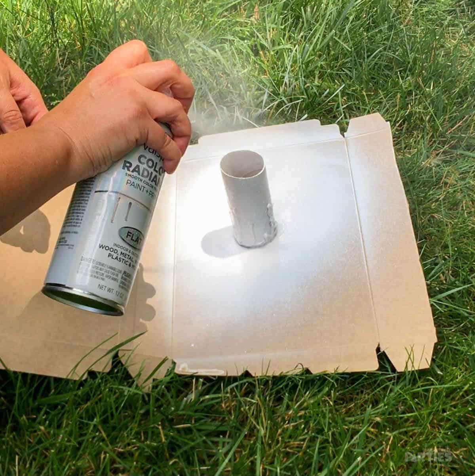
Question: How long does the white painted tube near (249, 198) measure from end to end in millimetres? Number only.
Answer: 85

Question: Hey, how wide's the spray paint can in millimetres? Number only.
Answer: 64

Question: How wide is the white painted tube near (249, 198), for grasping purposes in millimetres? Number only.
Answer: 37

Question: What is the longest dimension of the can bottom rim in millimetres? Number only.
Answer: 67

